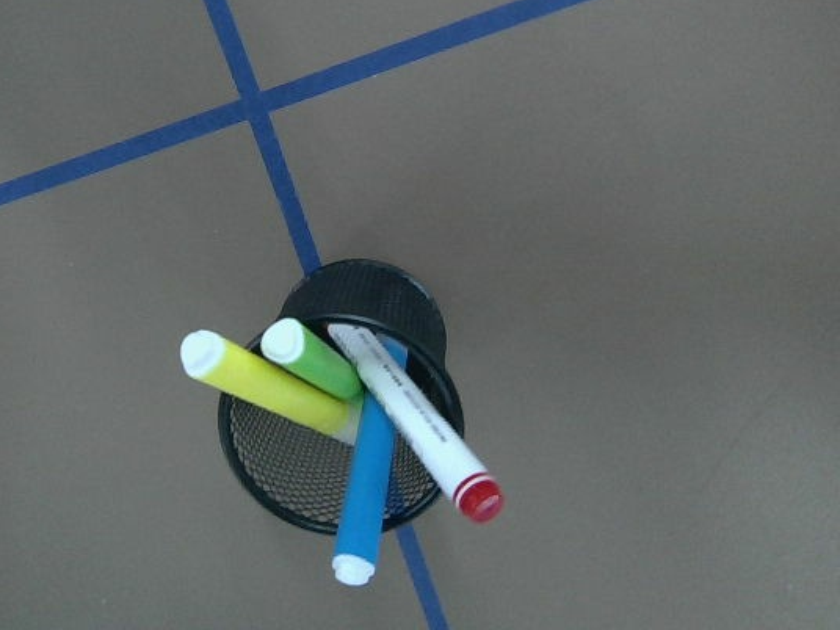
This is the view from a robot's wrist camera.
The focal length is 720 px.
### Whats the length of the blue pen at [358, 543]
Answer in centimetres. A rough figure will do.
6

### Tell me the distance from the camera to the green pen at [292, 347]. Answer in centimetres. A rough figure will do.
24

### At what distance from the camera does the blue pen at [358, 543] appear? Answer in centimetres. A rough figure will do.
23

